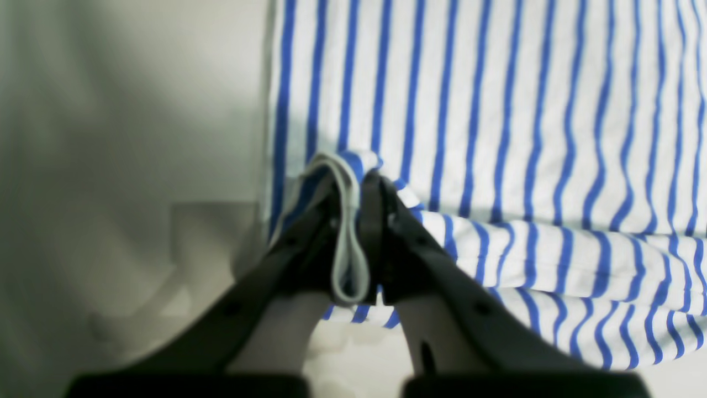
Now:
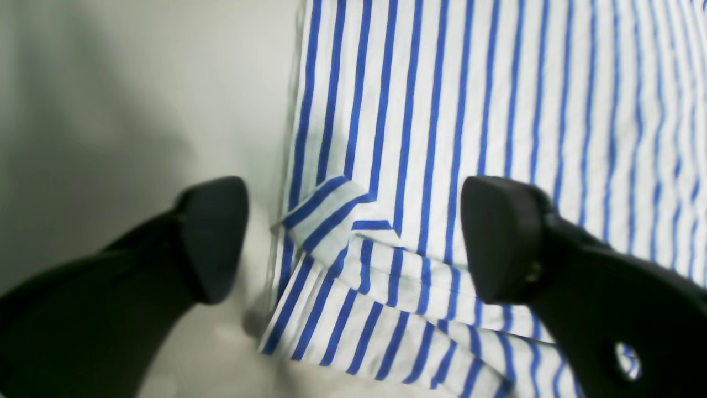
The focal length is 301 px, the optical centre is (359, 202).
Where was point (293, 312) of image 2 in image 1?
hidden
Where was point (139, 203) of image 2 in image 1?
[95, 127]
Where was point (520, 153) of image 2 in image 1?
[562, 55]
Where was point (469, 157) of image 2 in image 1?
[497, 61]
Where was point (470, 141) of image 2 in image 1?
[500, 40]
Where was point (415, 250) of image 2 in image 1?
[426, 178]
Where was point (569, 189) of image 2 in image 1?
[618, 102]
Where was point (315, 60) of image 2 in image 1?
out of view
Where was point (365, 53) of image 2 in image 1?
out of view
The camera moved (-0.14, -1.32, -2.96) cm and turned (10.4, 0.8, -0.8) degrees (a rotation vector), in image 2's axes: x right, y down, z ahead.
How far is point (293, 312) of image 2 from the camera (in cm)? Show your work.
Match in image 1: hidden, so can't triangulate
Depth ≈ 18.4 cm
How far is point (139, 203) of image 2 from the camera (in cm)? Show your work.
Match in image 1: (95, 127)
Lens distortion: small
Without the rotation = (95, 127) rotated by (-10.4, -0.8, 0.8) degrees = (96, 179)
Disparity in x = 96 − 139 = -43 px
Pixels from centre = 96 − 359 = -263 px
Depth = (focal length × move right − pixels from centre × move ahead) ÷ disparity = (301 × (-0.14) − (-263) × (-2.96)) ÷ (-43) = (-42.14 − 778.48) ÷ (-43) = -820.62 ÷ (-43) = 19.1 cm
